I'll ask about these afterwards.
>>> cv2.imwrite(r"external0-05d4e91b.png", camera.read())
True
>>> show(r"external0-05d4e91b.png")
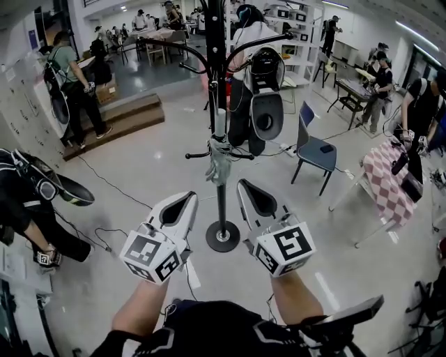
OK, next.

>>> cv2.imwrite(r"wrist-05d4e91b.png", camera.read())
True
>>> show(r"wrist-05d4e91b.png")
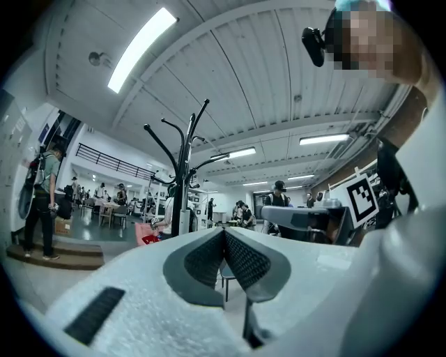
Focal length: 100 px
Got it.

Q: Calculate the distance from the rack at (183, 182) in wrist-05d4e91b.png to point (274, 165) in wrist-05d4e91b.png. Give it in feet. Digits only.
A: 12.0
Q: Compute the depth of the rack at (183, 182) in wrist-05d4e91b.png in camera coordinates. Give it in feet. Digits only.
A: 1.3
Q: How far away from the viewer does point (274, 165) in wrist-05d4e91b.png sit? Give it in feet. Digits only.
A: 11.4
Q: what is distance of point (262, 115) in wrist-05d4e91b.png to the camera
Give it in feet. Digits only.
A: 5.8
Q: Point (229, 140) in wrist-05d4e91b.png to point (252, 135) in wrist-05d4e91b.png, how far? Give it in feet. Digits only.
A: 1.8
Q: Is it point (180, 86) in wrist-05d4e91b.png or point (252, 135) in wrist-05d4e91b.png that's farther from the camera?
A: point (252, 135) in wrist-05d4e91b.png
